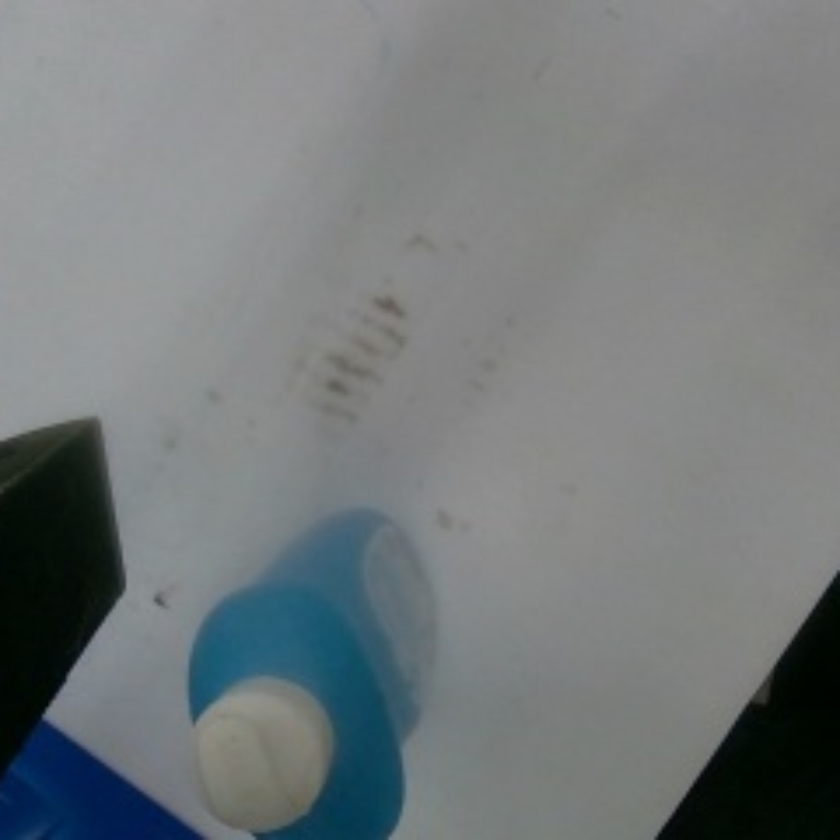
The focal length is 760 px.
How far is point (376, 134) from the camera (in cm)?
35.8
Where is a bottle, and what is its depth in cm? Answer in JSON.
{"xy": [313, 652], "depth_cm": 19.6}
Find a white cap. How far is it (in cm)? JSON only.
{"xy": [267, 740], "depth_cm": 16.7}
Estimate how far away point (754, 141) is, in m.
0.342
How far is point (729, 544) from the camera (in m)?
0.346
